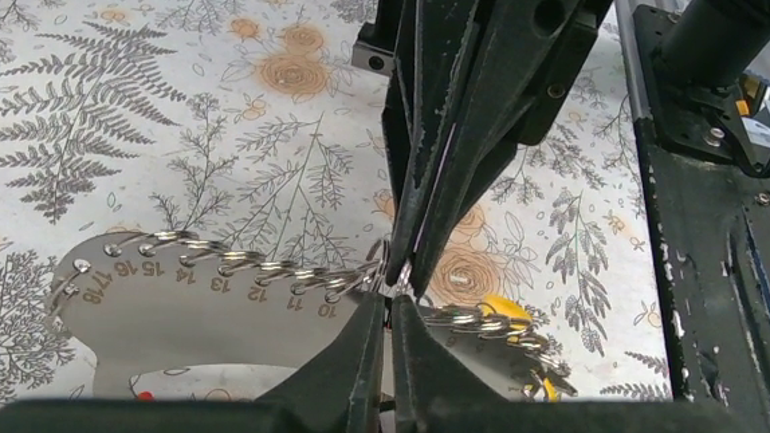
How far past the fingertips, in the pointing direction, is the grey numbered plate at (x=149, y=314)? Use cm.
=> 1.1cm along the approach axis.
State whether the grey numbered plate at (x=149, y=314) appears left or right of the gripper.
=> The grey numbered plate at (x=149, y=314)? left.
